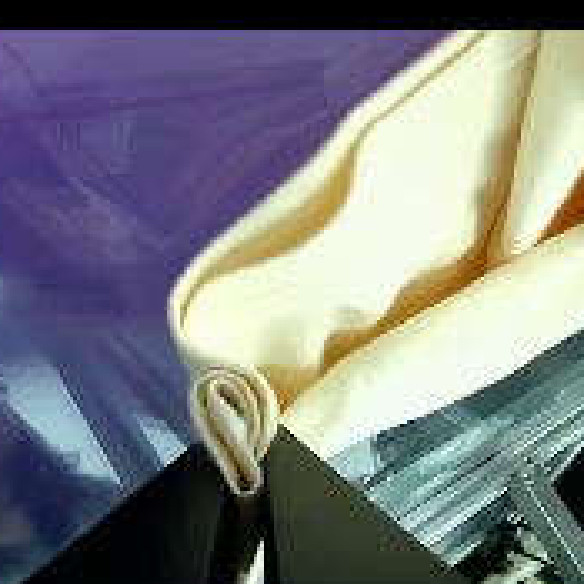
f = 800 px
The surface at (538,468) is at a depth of 56.1 centimeters.
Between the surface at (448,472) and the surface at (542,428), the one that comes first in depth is the surface at (448,472).
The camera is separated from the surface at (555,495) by 54.6 centimeters.
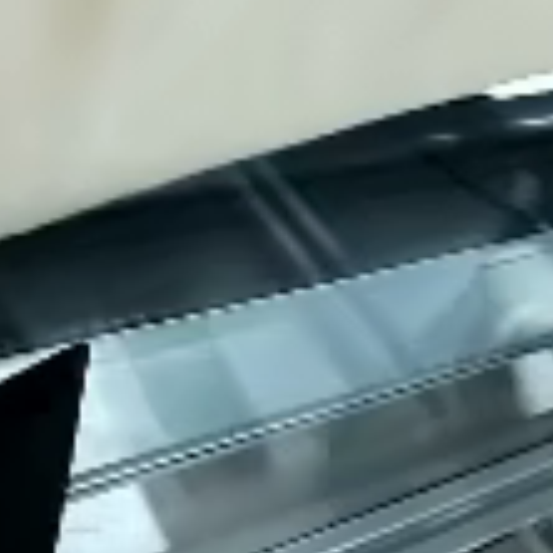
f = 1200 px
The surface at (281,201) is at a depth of 21.8 centimeters.
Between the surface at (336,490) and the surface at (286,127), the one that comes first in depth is the surface at (286,127).
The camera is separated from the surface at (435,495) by 31.5 centimeters.
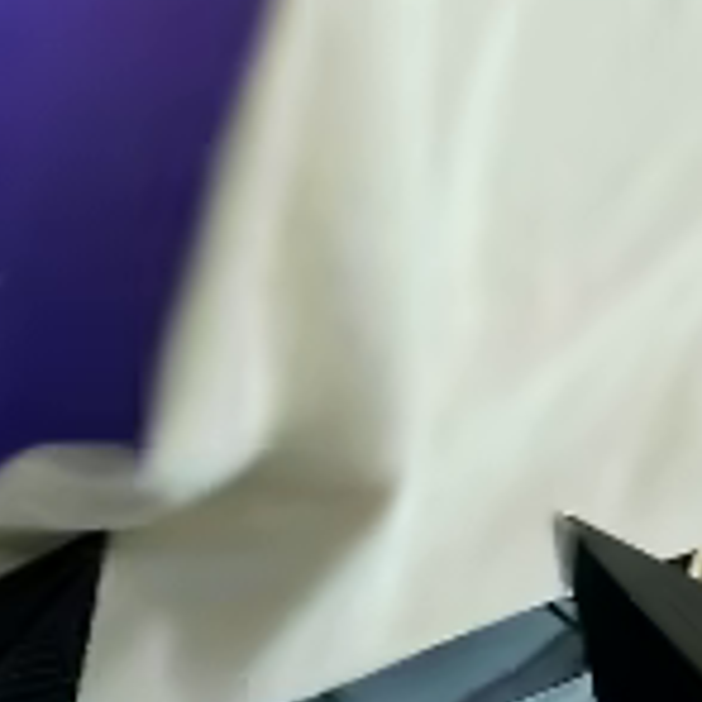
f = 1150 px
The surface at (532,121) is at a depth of 18.0 centimeters.
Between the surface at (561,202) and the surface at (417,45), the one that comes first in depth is the surface at (417,45).
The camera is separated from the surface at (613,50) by 18.1 centimeters.
